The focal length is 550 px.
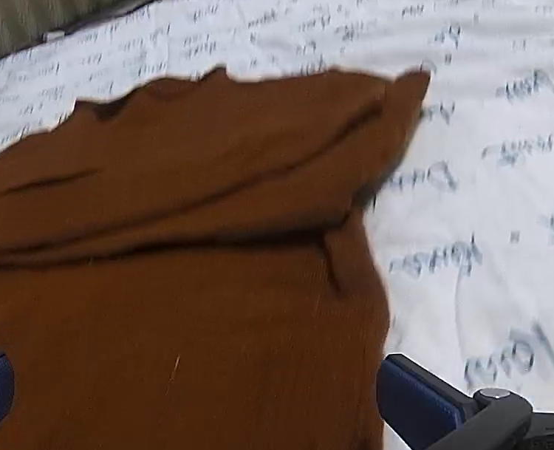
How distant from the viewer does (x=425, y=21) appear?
45.8cm

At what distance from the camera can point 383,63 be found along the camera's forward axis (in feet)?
1.371

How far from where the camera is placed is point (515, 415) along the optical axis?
0.083 metres

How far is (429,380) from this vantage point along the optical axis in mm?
109

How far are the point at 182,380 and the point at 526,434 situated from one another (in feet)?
0.506

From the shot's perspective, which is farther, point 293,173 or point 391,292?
point 293,173

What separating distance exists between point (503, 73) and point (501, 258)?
0.587ft

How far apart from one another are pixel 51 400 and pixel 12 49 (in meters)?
1.222

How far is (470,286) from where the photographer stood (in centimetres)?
22.6

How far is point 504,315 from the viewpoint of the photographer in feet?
0.677

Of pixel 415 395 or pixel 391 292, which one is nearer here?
pixel 415 395

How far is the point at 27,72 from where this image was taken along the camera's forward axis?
712 mm

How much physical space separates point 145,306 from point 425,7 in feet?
1.466

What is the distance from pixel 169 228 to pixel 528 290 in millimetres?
189

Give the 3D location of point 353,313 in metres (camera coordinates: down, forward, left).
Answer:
(0.036, 0.223, -0.032)

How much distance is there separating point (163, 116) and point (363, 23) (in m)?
0.213

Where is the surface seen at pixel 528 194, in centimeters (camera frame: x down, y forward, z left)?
(-1.5, 25.8, -12.8)

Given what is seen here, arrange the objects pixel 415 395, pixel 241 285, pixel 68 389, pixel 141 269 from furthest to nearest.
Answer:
pixel 141 269 > pixel 241 285 > pixel 68 389 > pixel 415 395

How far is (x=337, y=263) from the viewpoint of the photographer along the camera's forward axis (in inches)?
9.85

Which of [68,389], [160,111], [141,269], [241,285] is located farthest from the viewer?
[160,111]

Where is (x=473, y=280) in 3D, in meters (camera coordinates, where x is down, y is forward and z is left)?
(0.024, 0.228, -0.086)

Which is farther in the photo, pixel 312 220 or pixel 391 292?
pixel 312 220

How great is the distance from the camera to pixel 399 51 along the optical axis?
420 millimetres
